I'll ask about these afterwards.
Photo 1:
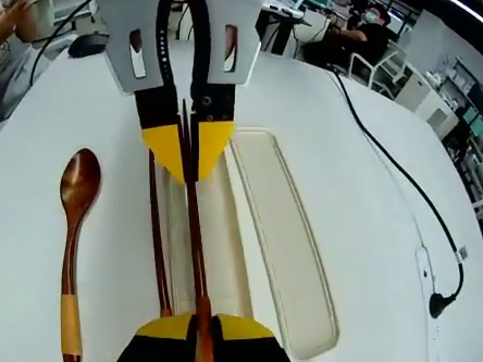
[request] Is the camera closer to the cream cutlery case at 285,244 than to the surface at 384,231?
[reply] yep
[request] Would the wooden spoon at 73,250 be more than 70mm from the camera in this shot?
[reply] yep
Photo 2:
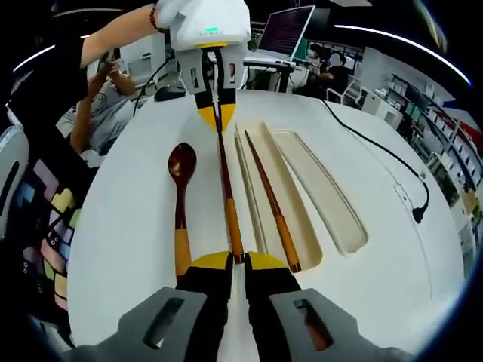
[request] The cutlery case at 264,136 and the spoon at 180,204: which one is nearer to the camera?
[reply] the spoon
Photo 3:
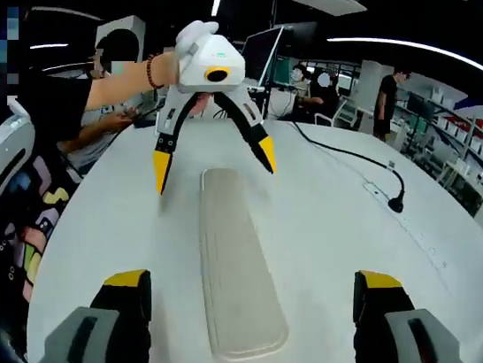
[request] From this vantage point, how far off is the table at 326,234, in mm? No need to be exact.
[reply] 219mm
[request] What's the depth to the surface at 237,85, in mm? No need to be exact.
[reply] 210mm
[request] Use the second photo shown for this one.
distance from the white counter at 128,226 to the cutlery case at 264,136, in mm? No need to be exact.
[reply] 243mm
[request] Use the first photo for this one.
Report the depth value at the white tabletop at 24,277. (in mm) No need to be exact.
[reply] 108mm
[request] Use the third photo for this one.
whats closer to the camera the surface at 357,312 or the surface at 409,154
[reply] the surface at 357,312
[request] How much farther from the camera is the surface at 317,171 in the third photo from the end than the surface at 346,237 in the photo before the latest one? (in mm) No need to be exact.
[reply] 111mm
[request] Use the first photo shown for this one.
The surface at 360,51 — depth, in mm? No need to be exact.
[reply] 1541mm
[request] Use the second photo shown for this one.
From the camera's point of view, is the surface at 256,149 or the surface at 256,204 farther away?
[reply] the surface at 256,149
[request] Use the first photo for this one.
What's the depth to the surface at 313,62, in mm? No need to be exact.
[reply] 1635mm
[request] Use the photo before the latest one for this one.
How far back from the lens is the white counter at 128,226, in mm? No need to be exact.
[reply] 141mm
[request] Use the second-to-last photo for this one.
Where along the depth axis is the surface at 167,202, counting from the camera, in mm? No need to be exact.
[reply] 168mm
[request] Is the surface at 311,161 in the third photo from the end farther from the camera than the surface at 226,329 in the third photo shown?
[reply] yep
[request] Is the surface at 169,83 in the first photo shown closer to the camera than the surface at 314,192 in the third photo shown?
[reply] yep
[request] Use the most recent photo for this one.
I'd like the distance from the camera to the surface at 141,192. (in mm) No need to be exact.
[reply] 255mm
